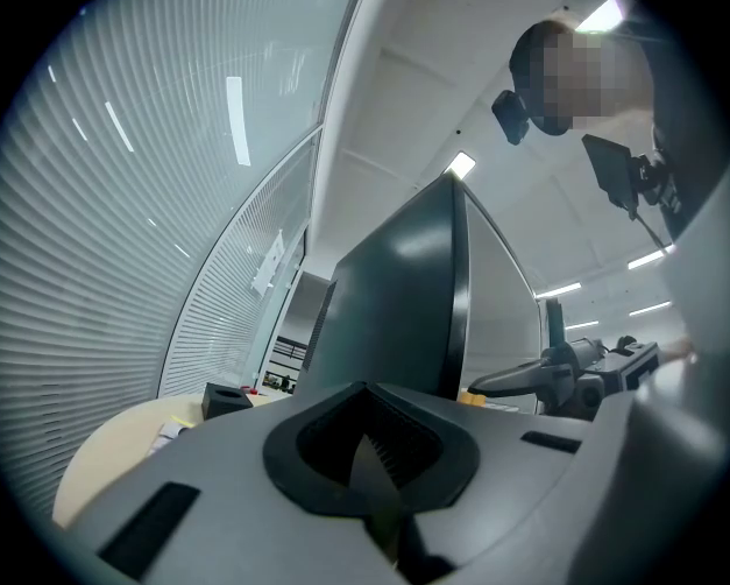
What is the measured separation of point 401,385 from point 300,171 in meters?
1.58

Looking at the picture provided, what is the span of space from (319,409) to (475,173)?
3076 millimetres

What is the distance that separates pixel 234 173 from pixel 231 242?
1.050 feet

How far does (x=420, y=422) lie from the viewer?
6.2cm

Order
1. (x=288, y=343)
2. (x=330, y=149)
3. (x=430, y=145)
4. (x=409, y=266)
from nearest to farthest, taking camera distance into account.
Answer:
1. (x=409, y=266)
2. (x=330, y=149)
3. (x=430, y=145)
4. (x=288, y=343)

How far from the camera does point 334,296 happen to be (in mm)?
347

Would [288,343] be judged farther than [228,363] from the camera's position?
Yes

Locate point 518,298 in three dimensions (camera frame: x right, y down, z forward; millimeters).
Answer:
(329, 12, 307)

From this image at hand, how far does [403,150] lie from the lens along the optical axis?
206.4cm

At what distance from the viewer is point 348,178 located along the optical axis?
2.44 m

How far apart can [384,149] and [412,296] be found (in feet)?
9.29

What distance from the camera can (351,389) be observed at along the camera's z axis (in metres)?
0.10

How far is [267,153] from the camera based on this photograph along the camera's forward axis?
26.10 inches

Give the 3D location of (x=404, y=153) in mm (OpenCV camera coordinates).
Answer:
(553, -1960, 2086)

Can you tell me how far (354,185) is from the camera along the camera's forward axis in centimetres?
252.9

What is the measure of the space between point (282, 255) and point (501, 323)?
1.68 m

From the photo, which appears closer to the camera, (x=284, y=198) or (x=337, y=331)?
(x=337, y=331)

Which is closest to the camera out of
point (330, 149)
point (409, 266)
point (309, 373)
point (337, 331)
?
point (409, 266)

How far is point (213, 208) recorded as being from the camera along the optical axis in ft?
1.64

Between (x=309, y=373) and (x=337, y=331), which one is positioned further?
(x=309, y=373)

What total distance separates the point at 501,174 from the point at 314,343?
3112mm

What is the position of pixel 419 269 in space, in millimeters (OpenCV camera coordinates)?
(49, -21, 154)

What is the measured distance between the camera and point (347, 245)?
328.2 cm
